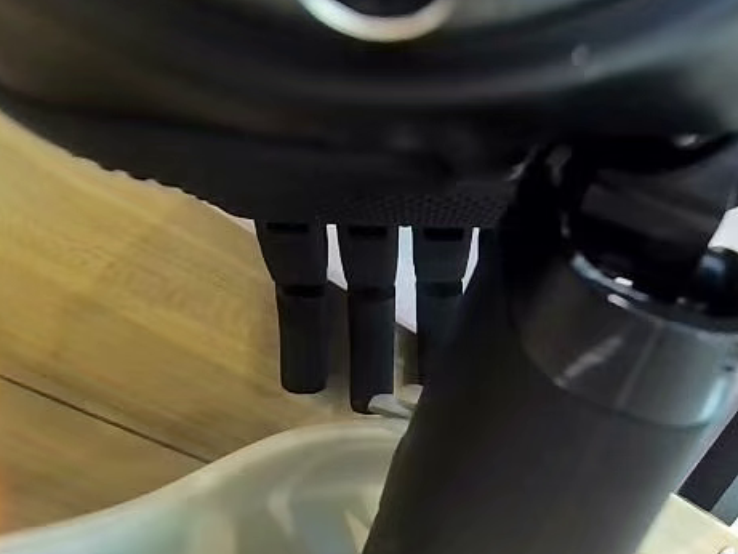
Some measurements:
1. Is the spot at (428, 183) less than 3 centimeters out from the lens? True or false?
False
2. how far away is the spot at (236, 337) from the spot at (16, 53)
Roughly 11 centimeters
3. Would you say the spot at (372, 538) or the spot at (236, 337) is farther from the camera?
The spot at (236, 337)
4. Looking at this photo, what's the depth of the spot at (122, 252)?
Roughly 15 centimeters
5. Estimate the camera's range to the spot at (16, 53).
Roughly 5 centimeters
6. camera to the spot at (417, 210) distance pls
Roughly 7 centimeters
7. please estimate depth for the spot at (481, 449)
Roughly 6 centimeters
